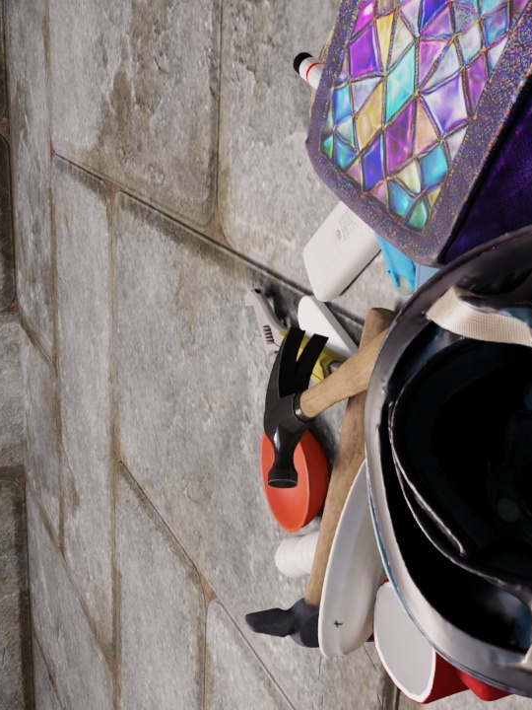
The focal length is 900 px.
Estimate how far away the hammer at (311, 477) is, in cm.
81.0
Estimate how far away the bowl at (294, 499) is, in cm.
95.7
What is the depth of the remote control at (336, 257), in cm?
83.1
